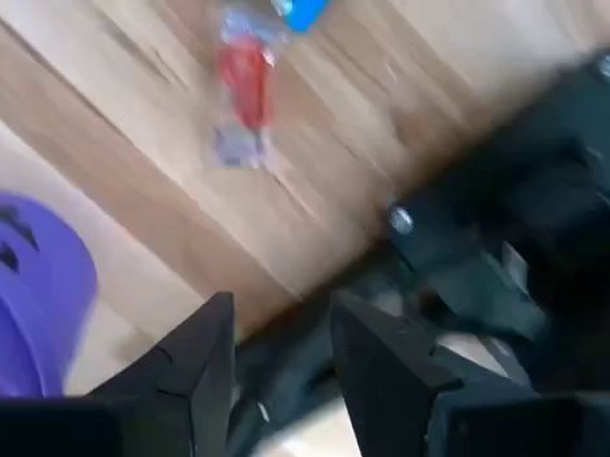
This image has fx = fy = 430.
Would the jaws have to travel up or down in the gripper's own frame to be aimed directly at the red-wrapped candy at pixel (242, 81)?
Up.
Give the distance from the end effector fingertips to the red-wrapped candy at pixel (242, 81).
138 mm.
